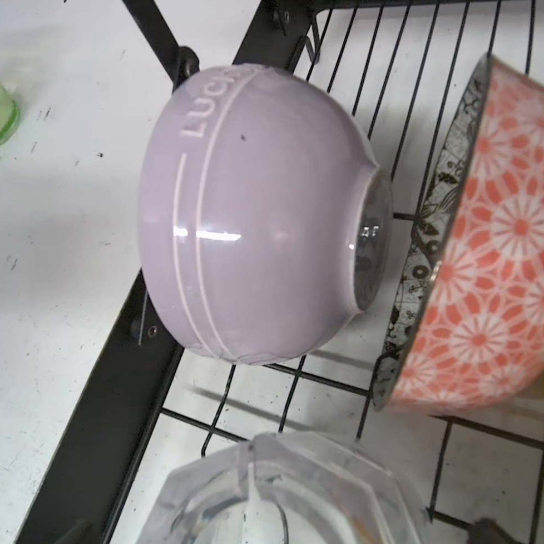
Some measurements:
Q1. Can I get the width of the lilac bowl at column 263, row 182?
Options: 0.084 m | 0.178 m
A1. 0.084 m

Q2. depth from camera for the pink-patterned bowl at column 512, row 224
Options: 0.023 m | 0.045 m | 0.087 m
A2. 0.087 m

Q3. How much is the distance from the pink-patterned bowl at column 512, row 224 to the lilac bowl at column 263, row 182?
Options: 0.014 m | 0.066 m | 0.024 m | 0.040 m
A3. 0.066 m

